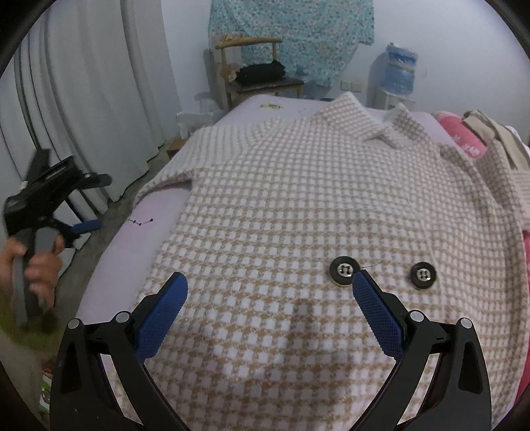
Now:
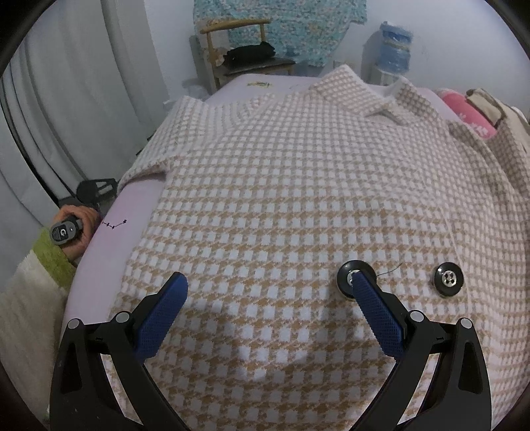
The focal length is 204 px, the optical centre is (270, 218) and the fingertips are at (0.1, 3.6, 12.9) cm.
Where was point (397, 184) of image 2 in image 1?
[384, 199]
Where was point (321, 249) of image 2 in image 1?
[318, 247]
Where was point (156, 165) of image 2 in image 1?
[183, 173]
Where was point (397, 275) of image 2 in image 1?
[378, 269]
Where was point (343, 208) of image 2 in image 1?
[337, 217]
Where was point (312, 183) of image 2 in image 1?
[313, 197]
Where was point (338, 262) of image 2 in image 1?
[331, 257]
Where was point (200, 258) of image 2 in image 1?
[223, 251]
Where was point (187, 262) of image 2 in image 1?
[212, 254]
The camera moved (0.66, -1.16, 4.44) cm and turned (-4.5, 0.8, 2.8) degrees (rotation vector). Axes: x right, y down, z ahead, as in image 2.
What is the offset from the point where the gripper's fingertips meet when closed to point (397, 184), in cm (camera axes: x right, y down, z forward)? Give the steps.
In image 1: (384, 199)
Lens distortion: too large to triangulate
Depth ≈ 16.8 cm
Right of the camera ≈ 12.3 cm
Down from the camera ≈ -3.3 cm
Offset = (right, down, depth) − fingertips = (12.3, -3.3, 16.8) − (0.1, 3.6, 12.9) = (12.2, -6.9, 3.9) cm
Would closing now pinch that exact spot? no
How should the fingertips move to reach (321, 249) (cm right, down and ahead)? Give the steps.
In image 1: (318, 247)
Lens distortion: small
With the camera's turn undone = (318, 247) rotated by (4.5, -0.8, -2.8) degrees = (316, 228)
Shift in y = 228 − 249 = -21 px
Pixels from centre = 228 − 218 = 10 px
Depth = (focal length × move down − pixels from centre × move ahead) ÷ shift = (204 × (-1.16) − 10 × 4.44) ÷ (-21) = (-236.64 − 44.4) ÷ (-21) = -281.04 ÷ (-21) = 13.4 cm
Right of the camera ≈ 3.5 cm
Down from the camera ≈ 2.1 cm
Offset = (right, down, depth) − fingertips = (3.5, 2.1, 13.4) − (0.1, 3.6, 12.9) = (3.4, -1.5, 0.5) cm
Would closing now pinch that exact spot? maybe
